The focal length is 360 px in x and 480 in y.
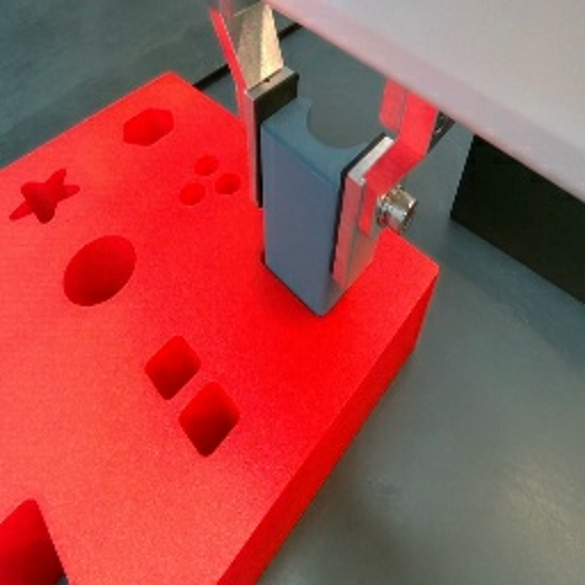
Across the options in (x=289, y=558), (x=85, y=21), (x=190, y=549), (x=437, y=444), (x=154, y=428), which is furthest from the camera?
(x=85, y=21)

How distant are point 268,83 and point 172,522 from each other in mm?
119

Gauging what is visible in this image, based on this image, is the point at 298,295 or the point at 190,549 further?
the point at 298,295

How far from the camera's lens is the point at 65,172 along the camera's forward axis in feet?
0.722

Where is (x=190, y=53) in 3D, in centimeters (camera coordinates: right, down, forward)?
(-9.2, -17.6, 34.6)

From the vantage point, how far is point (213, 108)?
245 millimetres

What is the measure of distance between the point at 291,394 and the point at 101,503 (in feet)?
0.243

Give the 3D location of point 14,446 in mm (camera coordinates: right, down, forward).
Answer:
(-104, 44, 136)

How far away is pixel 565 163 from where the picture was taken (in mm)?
62

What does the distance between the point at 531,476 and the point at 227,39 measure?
196mm

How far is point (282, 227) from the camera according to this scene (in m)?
0.145

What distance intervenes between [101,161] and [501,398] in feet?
0.836

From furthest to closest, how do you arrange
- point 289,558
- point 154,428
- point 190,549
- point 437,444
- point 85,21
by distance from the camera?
point 85,21, point 437,444, point 289,558, point 154,428, point 190,549

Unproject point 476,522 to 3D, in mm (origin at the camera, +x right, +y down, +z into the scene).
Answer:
(87, 78, 162)

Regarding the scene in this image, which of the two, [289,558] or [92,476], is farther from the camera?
[289,558]

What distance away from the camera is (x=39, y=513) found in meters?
0.134

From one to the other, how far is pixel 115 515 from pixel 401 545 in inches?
4.71

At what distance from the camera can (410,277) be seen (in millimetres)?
169

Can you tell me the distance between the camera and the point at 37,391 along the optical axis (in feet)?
0.482

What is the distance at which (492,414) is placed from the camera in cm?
18.6

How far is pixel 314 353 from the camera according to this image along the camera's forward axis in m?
0.151

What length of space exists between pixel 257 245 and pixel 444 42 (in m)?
0.125

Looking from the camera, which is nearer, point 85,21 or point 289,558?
point 289,558
